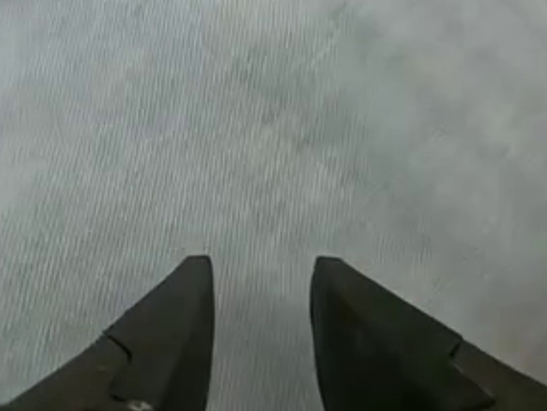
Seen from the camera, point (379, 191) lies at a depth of 14.9 cm.
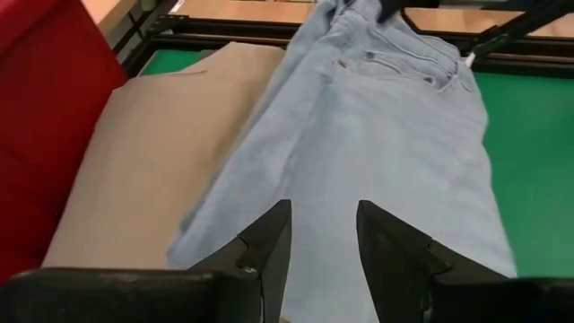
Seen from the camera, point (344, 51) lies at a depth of 31.1 cm.
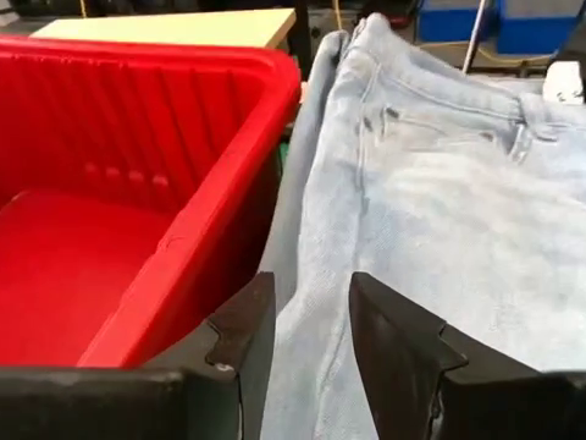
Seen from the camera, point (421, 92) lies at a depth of 33.5 cm.
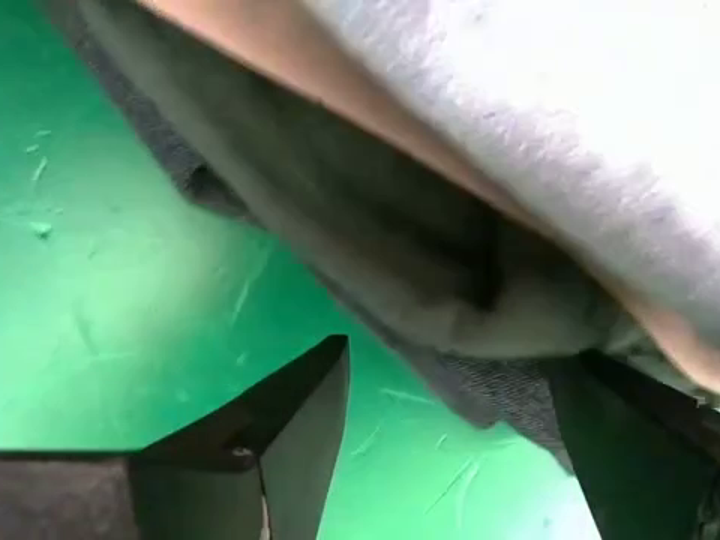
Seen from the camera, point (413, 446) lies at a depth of 14.4 cm.
